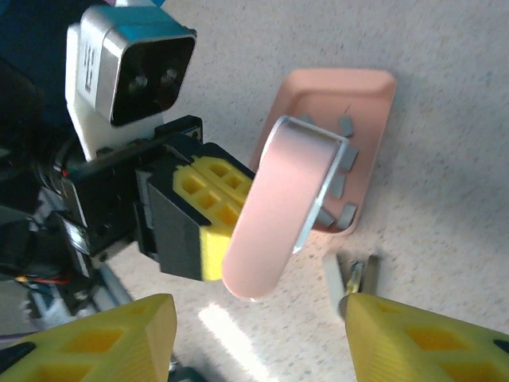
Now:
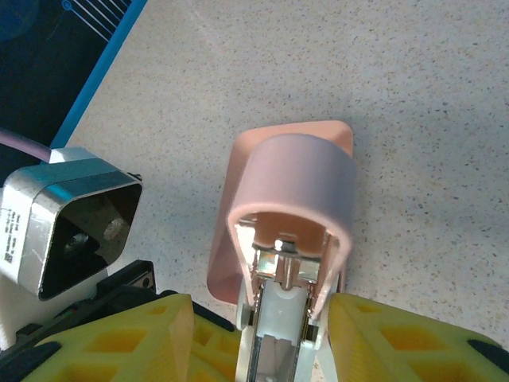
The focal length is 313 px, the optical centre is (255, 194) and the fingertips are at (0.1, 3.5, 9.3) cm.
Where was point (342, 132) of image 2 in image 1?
[386, 84]
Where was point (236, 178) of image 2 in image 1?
[278, 115]
